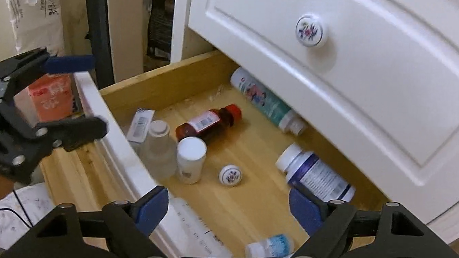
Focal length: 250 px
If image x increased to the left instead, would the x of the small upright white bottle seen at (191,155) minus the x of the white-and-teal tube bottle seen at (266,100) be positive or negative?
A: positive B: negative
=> A: positive
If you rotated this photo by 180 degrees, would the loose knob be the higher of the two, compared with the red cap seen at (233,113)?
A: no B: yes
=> B: yes
